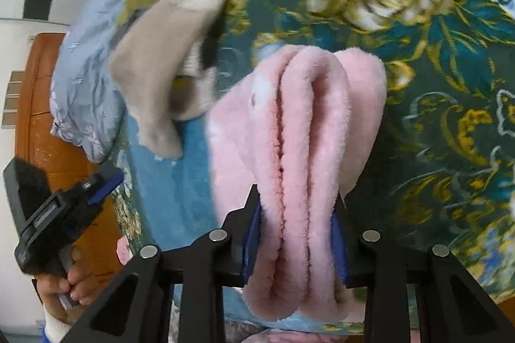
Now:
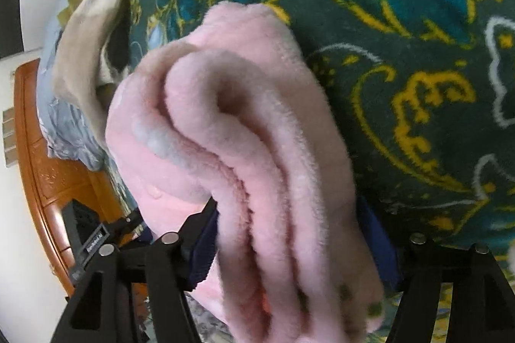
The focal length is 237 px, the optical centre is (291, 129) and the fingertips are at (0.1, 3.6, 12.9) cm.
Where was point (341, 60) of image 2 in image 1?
[440, 99]
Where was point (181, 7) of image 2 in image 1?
[318, 38]
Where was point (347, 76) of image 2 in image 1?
[441, 107]
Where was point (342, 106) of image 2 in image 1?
[437, 121]
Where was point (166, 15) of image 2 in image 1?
[293, 38]
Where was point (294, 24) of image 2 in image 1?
[415, 77]
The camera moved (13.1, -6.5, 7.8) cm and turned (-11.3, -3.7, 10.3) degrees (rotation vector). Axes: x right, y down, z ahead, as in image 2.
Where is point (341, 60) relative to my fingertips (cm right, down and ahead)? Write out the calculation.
Match in image 1: (440, 99)
Lens distortion: too large to triangulate
Depth by eye: about 11.0 cm
Right of the camera: about 2.5 cm
Down from the camera: about -3.4 cm
From the fingertips = (right, down, depth) - fingertips = (2.5, -3.4, 11.0) - (0.1, 3.6, 12.9) = (2.4, -7.0, -1.9) cm
If I closed now, would that point be between the fingertips? no
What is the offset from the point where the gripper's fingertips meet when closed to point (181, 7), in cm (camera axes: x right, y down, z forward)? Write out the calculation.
Match in image 1: (318, 38)
Lens distortion: too large to triangulate
Depth by eye: about 18.8 cm
Right of the camera: about -10.6 cm
Down from the camera: about -11.8 cm
From the fingertips = (right, down, depth) - fingertips = (-10.6, -11.8, 18.8) - (0.1, 3.6, 12.9) = (-10.7, -15.4, 5.9) cm
If I closed now, would that point be between the fingertips? no
